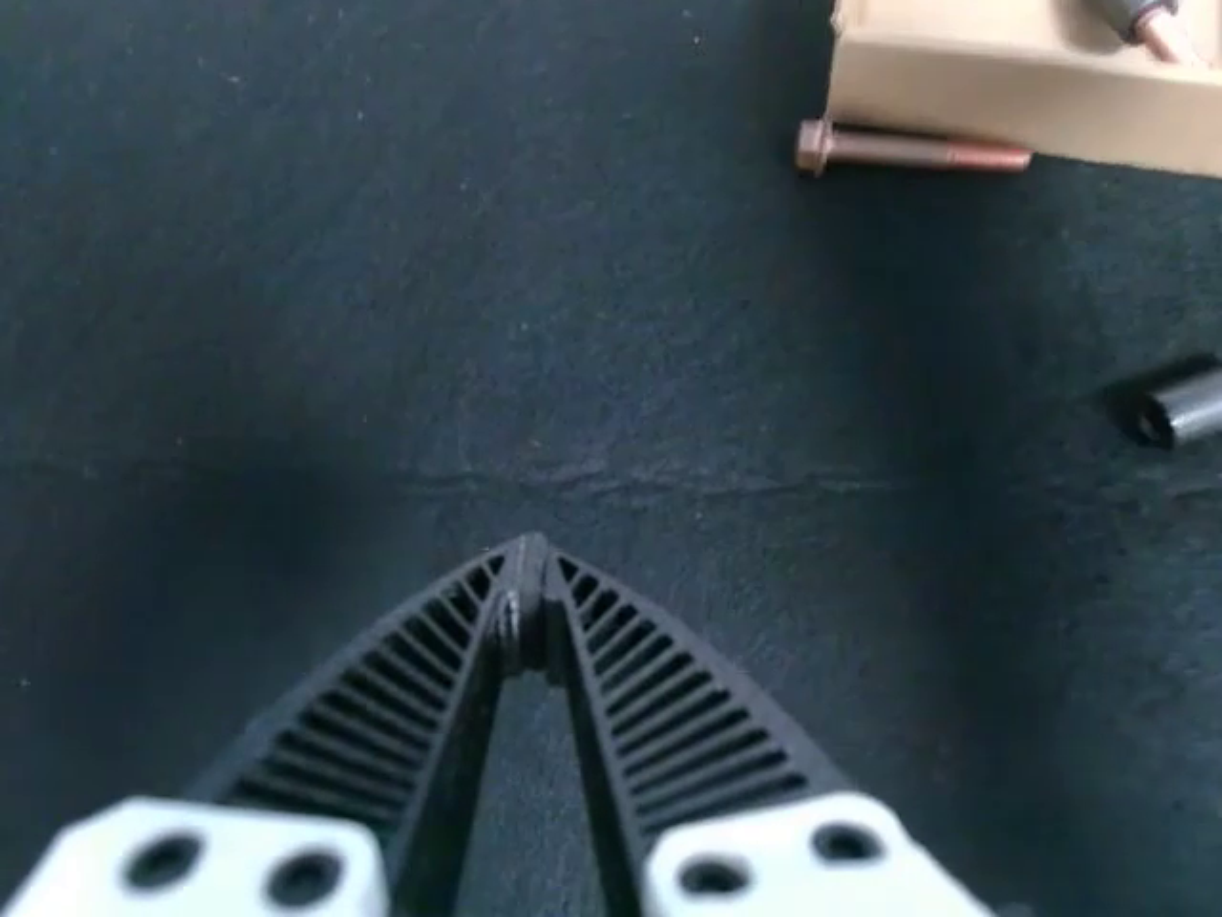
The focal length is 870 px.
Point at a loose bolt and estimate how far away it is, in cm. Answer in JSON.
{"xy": [913, 148], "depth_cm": 28.3}
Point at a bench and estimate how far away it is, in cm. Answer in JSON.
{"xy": [384, 287], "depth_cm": 28.6}
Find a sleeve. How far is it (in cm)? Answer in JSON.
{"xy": [1173, 405], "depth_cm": 25.1}
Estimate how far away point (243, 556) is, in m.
0.260
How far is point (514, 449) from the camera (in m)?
0.267
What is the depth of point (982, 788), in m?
0.231
